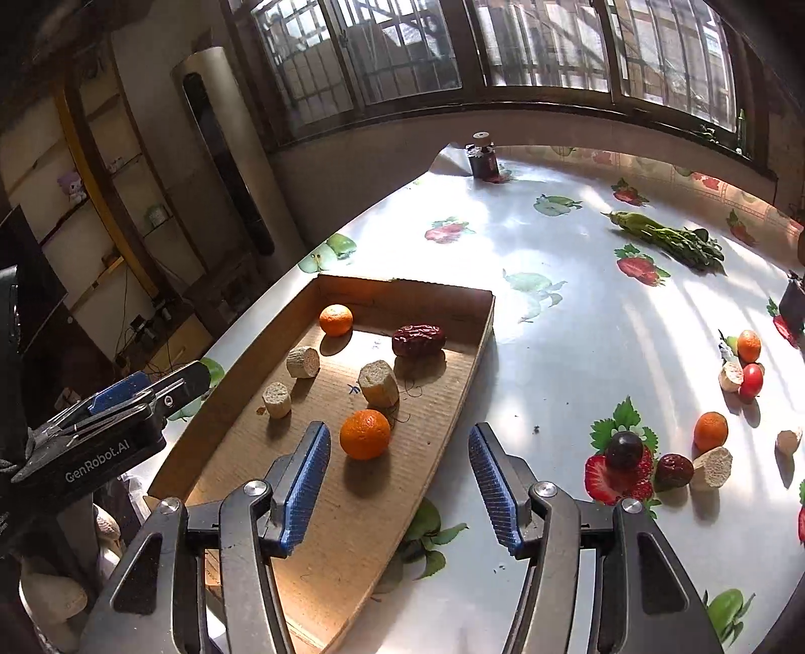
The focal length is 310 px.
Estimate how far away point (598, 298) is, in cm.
26.1
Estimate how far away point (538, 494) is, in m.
0.072
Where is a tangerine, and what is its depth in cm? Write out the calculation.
Position in the image: (367, 430)
Edges: (339, 434), (390, 434)
Span in the image = 390 - 339 = 51 px
True span ≈ 3.4 cm
Depth = focal length · true span / span in the image = 310 · 3.4 / 51 = 20.7 cm
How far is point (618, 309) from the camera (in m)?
0.245
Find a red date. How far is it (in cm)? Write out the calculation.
Position in the image: (412, 339)
Edges: (392, 341), (445, 341)
Span in the image = 445 - 392 = 53 px
True span ≈ 4.4 cm
Depth = focal length · true span / span in the image = 310 · 4.4 / 53 = 25.7 cm
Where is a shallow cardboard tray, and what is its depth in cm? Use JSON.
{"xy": [367, 502], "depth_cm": 18.8}
